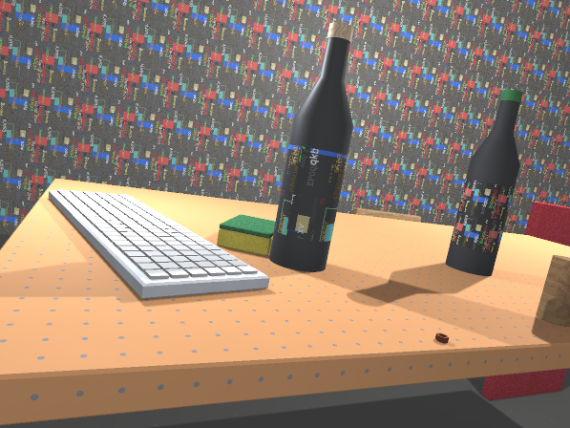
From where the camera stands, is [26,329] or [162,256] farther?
[162,256]

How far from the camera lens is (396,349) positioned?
33.5 centimetres

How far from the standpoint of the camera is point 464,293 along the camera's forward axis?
544 millimetres

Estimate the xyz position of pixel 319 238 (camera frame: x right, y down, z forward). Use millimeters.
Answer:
(42, 30, 511)

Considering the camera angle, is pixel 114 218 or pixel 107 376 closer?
pixel 107 376

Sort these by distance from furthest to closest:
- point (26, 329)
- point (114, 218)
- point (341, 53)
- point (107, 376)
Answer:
1. point (114, 218)
2. point (341, 53)
3. point (26, 329)
4. point (107, 376)

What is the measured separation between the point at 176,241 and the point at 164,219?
12.2cm

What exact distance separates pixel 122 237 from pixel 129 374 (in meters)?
0.241

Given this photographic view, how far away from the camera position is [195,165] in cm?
286.3

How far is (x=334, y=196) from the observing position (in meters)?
0.511

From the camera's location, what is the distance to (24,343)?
0.822 ft

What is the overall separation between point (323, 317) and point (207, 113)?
2.625 m

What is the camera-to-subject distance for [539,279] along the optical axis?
732 mm

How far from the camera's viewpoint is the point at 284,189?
1.703ft

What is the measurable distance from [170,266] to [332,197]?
21.6 cm

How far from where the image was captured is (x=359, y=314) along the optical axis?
1.305 ft

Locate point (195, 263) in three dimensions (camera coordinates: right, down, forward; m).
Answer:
(-0.090, 0.049, 0.414)

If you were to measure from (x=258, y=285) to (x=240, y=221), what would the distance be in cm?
20.2

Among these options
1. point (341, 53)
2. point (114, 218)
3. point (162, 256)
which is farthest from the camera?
point (114, 218)

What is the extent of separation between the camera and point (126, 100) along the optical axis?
8.813 feet

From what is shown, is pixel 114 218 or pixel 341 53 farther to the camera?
pixel 114 218

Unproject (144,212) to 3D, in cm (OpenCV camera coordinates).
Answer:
(-20.7, -0.2, 61.2)

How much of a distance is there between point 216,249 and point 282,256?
0.283 feet
